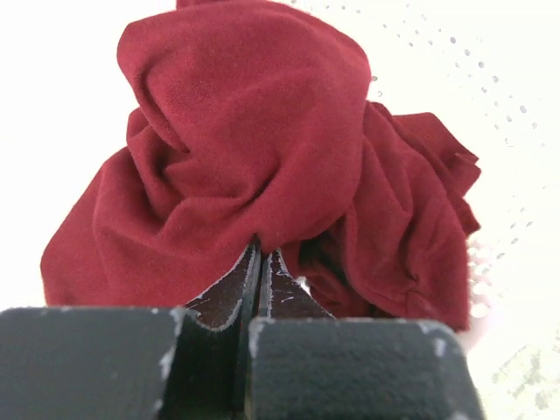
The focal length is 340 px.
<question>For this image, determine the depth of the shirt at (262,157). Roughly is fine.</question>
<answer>Measured from the camera, the shirt at (262,157) is 144 millimeters away.</answer>
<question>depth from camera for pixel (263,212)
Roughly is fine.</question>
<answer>Along the camera's viewing axis, pixel (263,212) is 140 millimeters out.</answer>
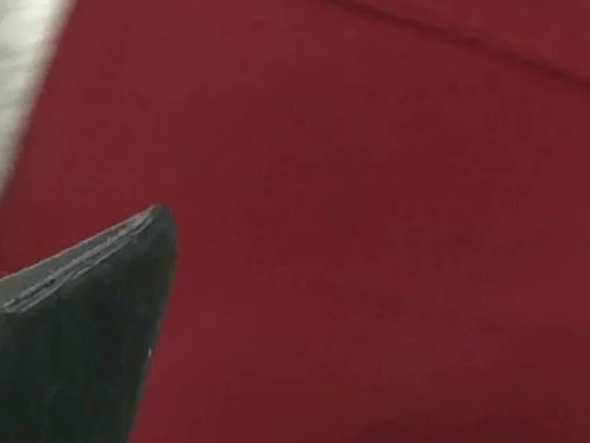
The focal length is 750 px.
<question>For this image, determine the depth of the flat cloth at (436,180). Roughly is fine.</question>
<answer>Measured from the camera, the flat cloth at (436,180) is 340 millimeters away.</answer>
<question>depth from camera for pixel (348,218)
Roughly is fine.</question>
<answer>Along the camera's viewing axis, pixel (348,218) is 336 millimeters out.</answer>
